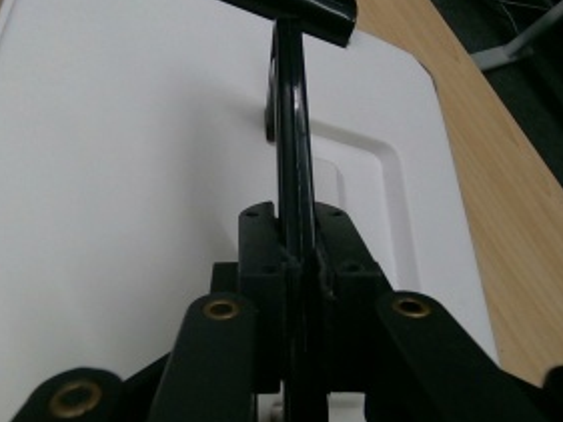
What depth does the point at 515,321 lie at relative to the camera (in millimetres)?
321

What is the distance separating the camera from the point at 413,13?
0.398 m

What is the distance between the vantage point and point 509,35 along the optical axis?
63.90 inches

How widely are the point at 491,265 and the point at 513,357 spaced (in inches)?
2.55

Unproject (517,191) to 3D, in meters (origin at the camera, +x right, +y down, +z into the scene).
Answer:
(0.194, -0.017, 0.371)

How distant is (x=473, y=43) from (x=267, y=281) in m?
1.689

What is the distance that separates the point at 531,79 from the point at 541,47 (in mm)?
193

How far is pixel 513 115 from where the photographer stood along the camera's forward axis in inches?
57.85

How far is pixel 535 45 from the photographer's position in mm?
1528

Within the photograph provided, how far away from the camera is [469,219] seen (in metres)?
0.338

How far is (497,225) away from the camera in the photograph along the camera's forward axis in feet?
1.140

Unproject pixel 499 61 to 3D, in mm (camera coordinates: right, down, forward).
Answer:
(730, -505, 1502)

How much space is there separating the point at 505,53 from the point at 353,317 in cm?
171.8

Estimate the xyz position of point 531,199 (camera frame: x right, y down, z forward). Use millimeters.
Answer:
(207, -10, 374)

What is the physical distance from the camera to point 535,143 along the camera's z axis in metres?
1.461

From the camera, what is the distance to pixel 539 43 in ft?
4.970

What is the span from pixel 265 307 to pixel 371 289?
0.019m

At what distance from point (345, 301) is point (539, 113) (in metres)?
1.724

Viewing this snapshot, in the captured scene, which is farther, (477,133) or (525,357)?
(477,133)
